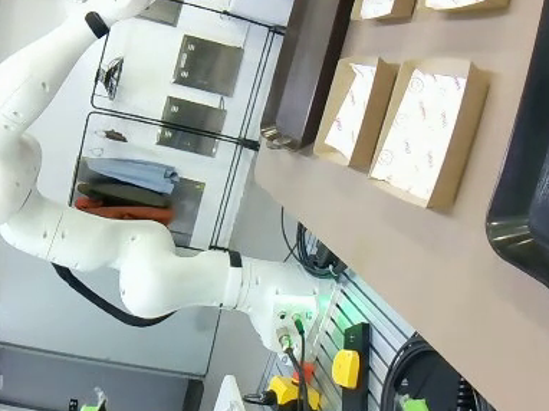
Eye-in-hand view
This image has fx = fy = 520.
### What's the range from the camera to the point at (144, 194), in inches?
Depth: 171 in.

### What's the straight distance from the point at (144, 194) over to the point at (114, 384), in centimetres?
They're about 176 cm apart.

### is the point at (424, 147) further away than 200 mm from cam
Yep

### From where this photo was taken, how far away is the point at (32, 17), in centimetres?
I'd say 379 cm.

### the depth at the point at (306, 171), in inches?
33 in from the camera.

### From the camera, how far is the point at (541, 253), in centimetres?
That's 33 cm.

